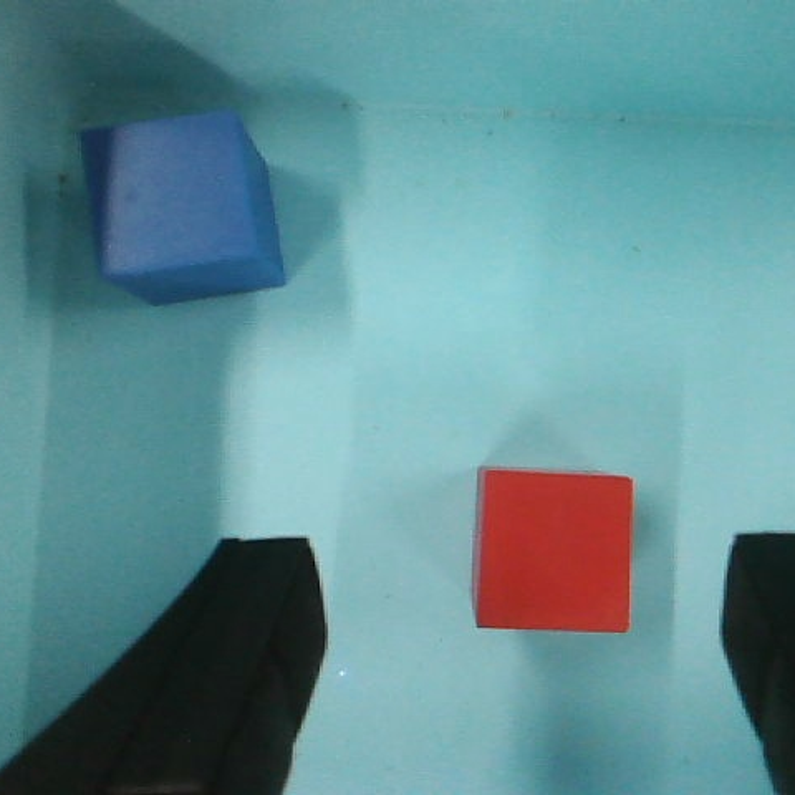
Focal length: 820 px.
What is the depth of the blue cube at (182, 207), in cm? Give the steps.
Actual size ≈ 4.5 cm
Edge pixels: (169, 118), (196, 298)
Size in pixels = sqrt((196 - 169)^2 + (298 - 118)^2) = 182 px
Depth = focal length * actual size / size in pixels = 820 * 4.5 / 182 = 20.3 cm
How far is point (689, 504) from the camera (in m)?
0.233
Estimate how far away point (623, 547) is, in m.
0.191
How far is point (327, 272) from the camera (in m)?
0.230
